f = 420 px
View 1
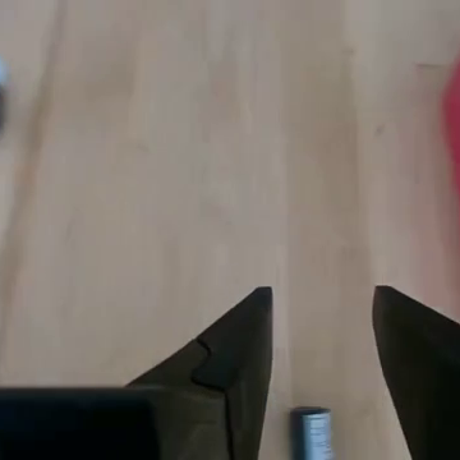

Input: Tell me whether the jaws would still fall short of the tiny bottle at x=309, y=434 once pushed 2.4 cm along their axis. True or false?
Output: True.
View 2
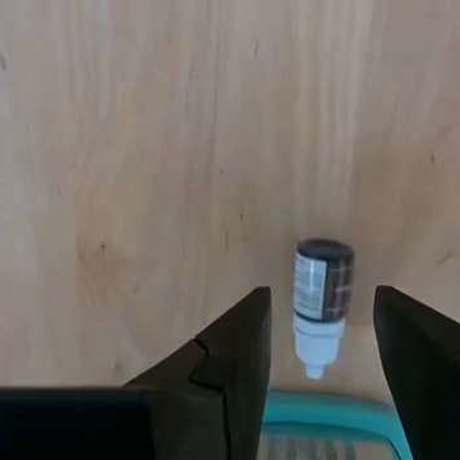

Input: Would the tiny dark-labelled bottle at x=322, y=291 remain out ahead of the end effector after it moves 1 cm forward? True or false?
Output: True.
